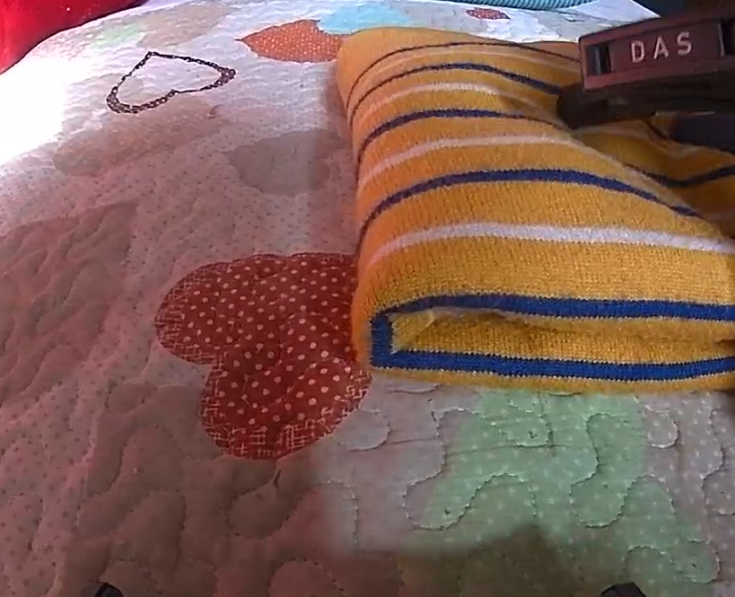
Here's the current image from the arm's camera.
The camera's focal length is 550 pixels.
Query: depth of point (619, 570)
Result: Estimated at 0.121 m.
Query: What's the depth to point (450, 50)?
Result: Looks like 0.221 m.
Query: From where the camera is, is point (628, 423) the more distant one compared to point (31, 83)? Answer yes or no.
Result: no
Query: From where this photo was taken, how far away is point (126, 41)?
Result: Approximately 0.486 m.
